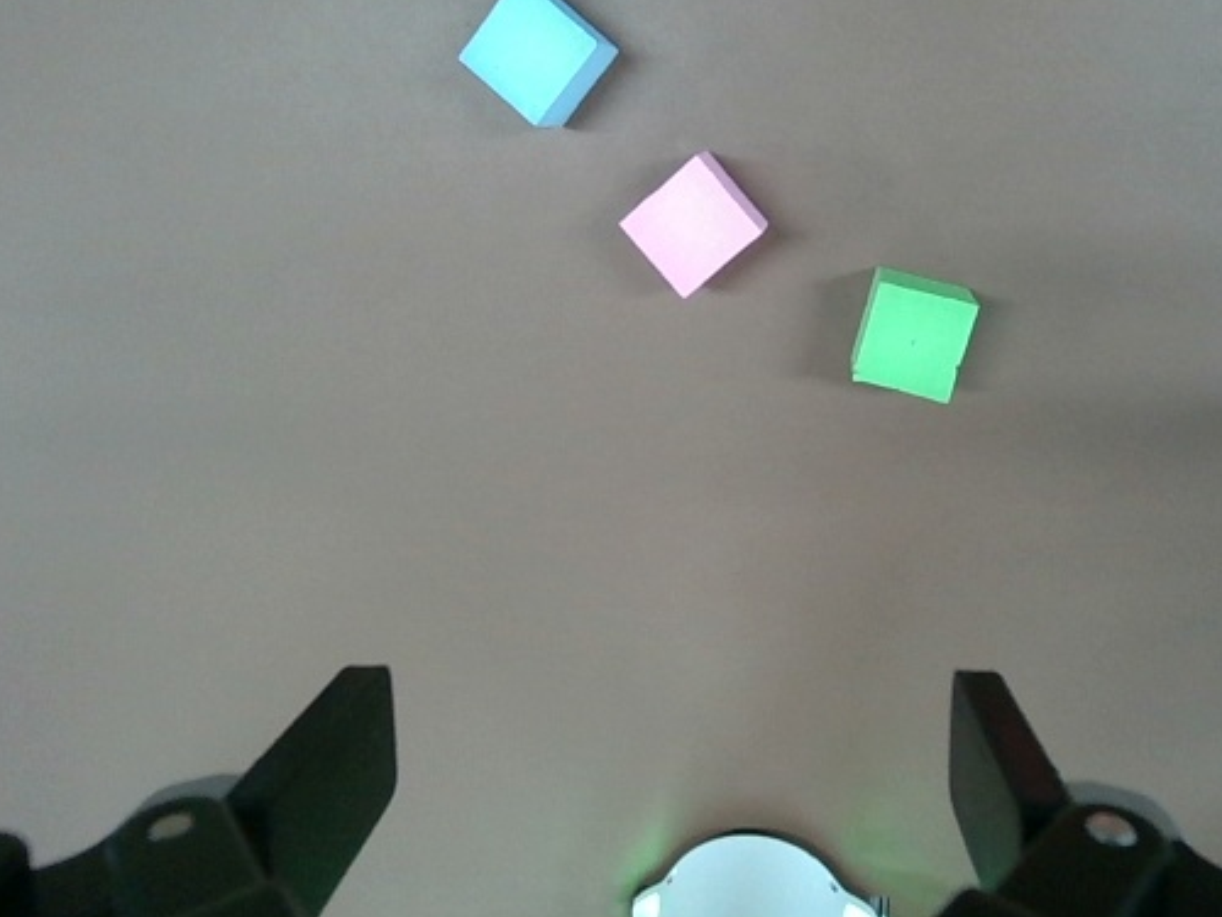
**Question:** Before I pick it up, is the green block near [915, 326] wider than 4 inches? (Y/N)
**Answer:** N

